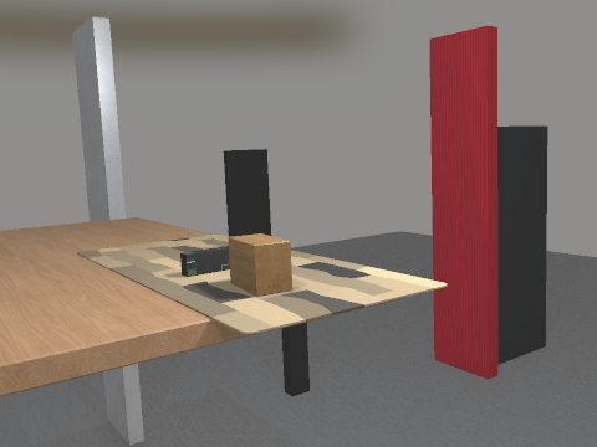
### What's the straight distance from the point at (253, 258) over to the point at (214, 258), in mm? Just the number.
162

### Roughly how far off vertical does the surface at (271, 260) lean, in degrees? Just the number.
0

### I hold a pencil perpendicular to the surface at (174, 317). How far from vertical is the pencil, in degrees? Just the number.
0

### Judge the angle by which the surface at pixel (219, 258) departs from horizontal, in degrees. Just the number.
90

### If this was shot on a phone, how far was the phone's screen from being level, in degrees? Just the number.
83

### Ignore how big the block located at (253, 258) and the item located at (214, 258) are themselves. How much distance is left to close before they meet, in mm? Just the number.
79

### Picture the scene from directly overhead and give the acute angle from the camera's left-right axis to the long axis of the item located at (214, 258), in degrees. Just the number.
37

